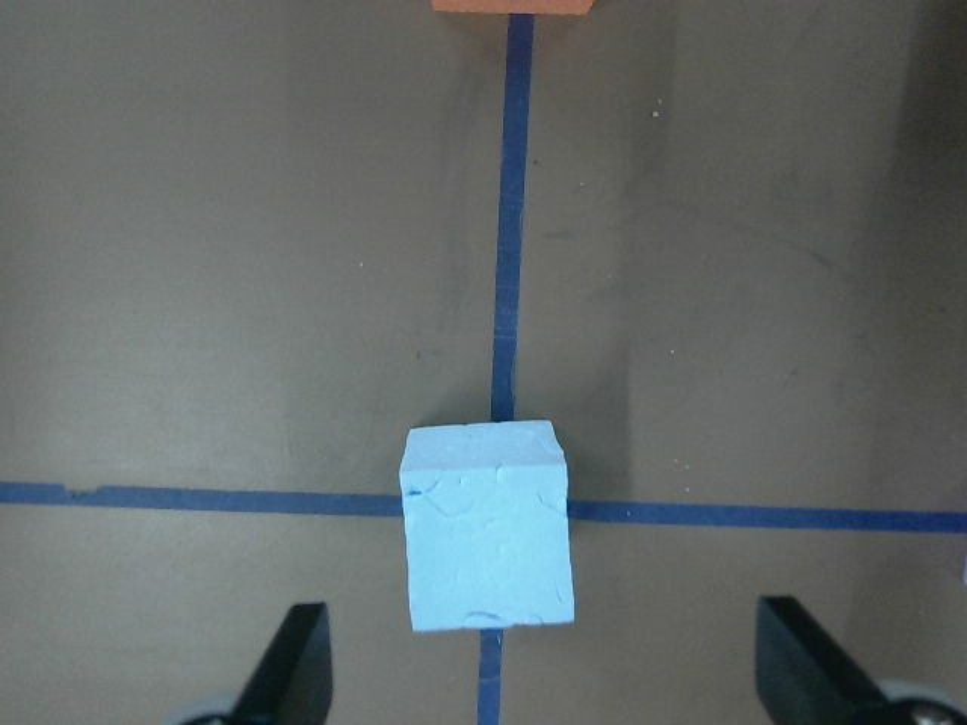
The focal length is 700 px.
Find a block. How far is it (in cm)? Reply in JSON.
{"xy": [485, 484], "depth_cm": 24.6}
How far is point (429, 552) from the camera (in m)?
0.25
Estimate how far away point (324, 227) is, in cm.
28.5
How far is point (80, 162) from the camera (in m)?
0.28
